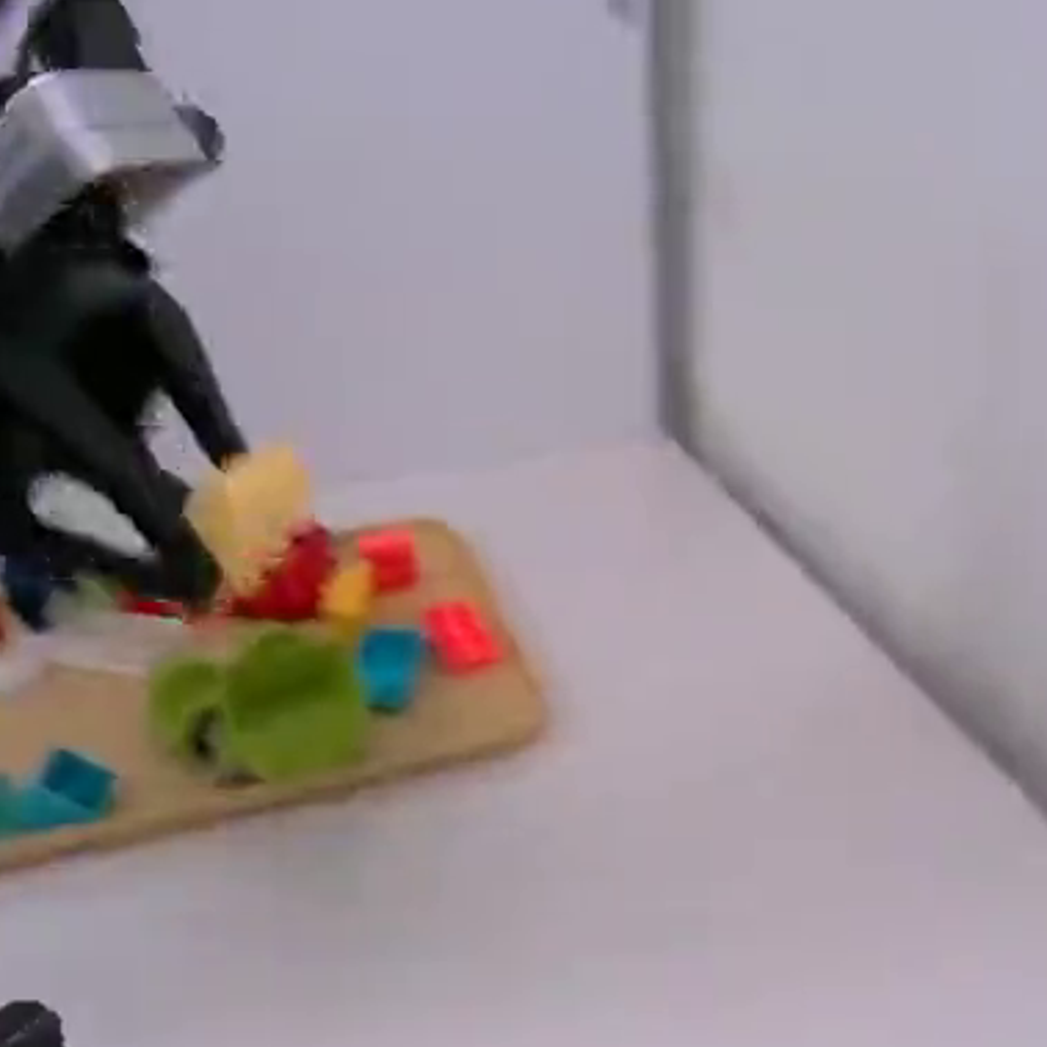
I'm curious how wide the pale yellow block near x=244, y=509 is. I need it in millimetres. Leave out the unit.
35
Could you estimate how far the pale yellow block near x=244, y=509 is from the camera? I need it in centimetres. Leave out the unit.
29.0
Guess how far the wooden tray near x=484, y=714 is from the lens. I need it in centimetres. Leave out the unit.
55.9
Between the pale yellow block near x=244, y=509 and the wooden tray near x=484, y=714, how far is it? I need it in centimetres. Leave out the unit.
28.0
